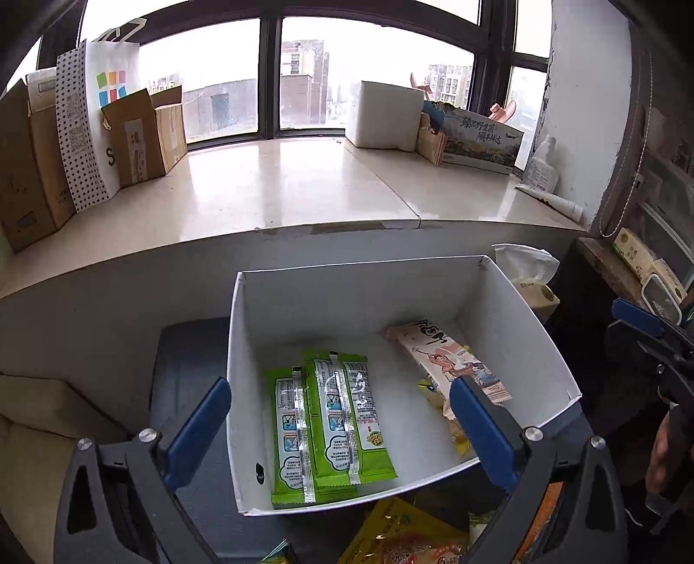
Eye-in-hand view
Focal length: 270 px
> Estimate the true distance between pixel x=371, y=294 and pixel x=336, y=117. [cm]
roughly 68.4 centimetres
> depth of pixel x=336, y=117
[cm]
roughly 68.1 centimetres
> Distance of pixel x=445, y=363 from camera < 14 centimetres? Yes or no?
no
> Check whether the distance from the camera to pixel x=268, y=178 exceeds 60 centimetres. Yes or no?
no
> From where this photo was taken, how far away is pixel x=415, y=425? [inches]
roughly 10.2 inches
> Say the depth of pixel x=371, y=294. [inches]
roughly 11.4 inches
